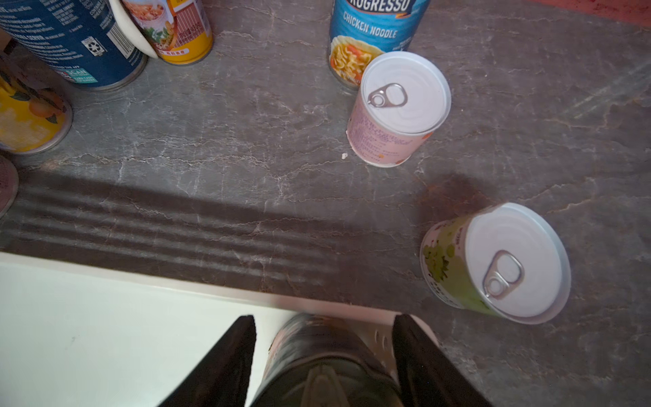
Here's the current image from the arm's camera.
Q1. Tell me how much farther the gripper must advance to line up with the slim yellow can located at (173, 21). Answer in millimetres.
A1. Still 193mm.

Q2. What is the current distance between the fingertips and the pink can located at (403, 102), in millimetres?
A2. Close to 167mm.

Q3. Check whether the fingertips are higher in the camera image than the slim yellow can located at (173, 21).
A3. No.

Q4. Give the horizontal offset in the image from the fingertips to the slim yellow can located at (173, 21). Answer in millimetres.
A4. Approximately 140mm to the left.

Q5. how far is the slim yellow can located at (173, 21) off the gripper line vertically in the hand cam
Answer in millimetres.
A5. 131mm up.

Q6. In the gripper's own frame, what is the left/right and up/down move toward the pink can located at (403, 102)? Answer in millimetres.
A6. It's 65mm to the right and 71mm up.

